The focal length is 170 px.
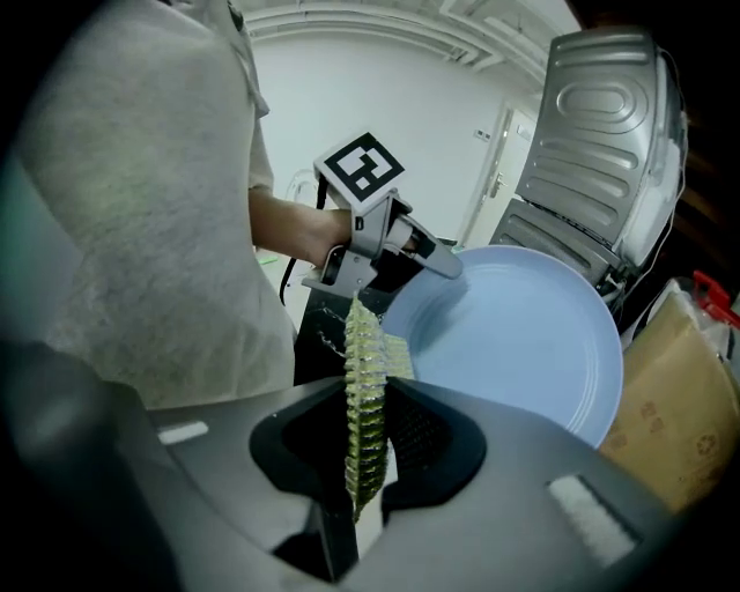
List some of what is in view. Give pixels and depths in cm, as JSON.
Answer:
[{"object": "scrubber", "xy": [364, 383], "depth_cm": 8.7}]

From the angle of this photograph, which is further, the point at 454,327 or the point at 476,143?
the point at 476,143

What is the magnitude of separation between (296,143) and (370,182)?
6.827 feet

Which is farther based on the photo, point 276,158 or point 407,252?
point 276,158

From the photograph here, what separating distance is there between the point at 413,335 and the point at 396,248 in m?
0.108

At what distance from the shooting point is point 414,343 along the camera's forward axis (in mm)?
208

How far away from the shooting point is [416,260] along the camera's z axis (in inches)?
6.82

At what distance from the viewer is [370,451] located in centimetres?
7.7

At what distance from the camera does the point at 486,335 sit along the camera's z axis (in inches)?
7.08

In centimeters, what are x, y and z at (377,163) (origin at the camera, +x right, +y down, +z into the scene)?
(0.3, -10.9, 12.9)

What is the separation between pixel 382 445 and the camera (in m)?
0.081

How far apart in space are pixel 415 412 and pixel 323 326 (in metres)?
0.262

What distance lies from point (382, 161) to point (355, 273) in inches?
4.17

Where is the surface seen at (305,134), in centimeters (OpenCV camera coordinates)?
(-69.2, -160.3, 135.2)

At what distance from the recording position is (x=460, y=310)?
202 mm

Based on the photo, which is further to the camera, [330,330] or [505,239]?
[505,239]

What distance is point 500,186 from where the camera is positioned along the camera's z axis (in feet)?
5.831

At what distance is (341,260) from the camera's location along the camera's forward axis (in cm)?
17.5
